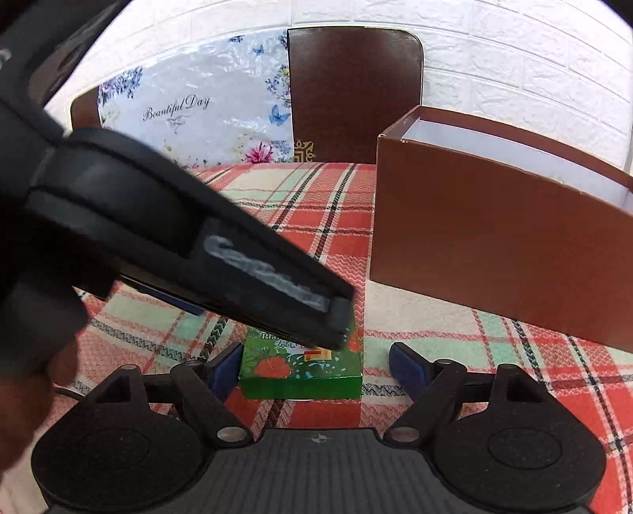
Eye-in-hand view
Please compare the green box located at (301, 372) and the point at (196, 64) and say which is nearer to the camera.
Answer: the green box located at (301, 372)
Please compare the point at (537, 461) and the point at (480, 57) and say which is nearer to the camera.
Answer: the point at (537, 461)
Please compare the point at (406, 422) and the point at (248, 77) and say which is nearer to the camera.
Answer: the point at (406, 422)
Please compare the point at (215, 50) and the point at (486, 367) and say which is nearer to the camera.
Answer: the point at (486, 367)
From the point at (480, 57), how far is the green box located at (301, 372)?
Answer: About 547 millimeters.
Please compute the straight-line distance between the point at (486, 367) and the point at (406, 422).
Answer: Close to 113 millimeters.
